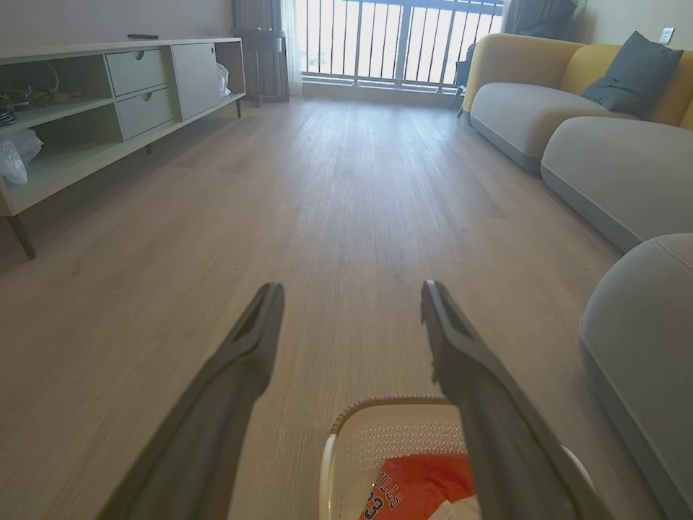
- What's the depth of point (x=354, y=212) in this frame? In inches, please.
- 52.6 in
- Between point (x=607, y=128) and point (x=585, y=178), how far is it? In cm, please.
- 19.9 cm
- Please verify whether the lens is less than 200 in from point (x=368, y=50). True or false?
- true
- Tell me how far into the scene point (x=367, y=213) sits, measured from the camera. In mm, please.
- 1331 mm
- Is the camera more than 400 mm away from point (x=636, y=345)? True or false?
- true
